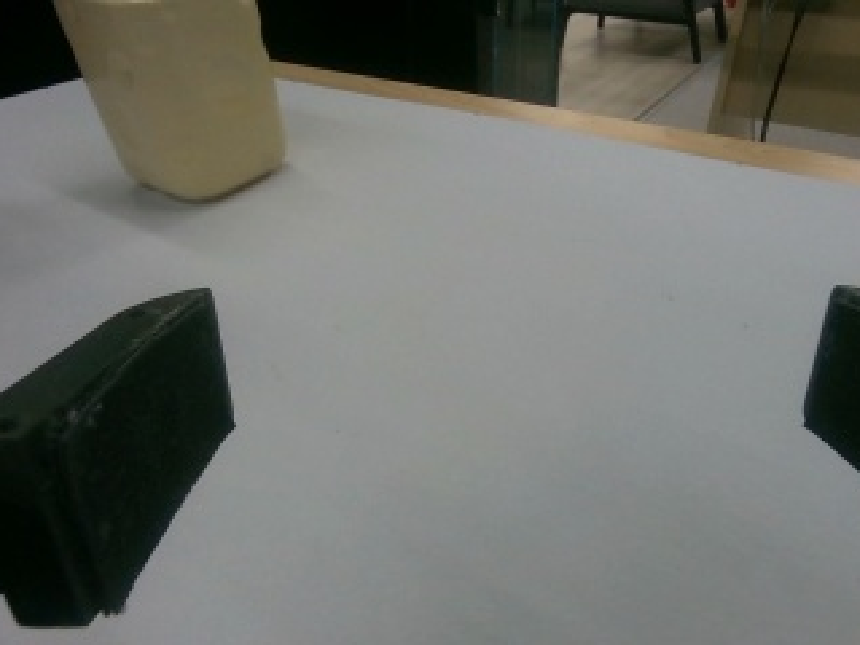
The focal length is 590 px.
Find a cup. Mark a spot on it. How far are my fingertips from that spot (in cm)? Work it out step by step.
Where the fingertips would meet: at (520, 356), depth ≈ 11.2 cm
Cup: at (176, 92), depth ≈ 30.8 cm
Ahead = object depth - fingertip depth = 30.8 - 11.2 = 19.6 cm
Right of the fingertips ≈ -16.7 cm
Down from the fingertips ≈ -12.8 cm
Total distance = √(ahead² + right² + down²) = √(19.6² + (-16.7)² + (-12.8)²) = 28.8 cm
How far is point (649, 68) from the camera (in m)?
3.089
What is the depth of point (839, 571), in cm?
16.2
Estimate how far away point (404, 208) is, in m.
0.343
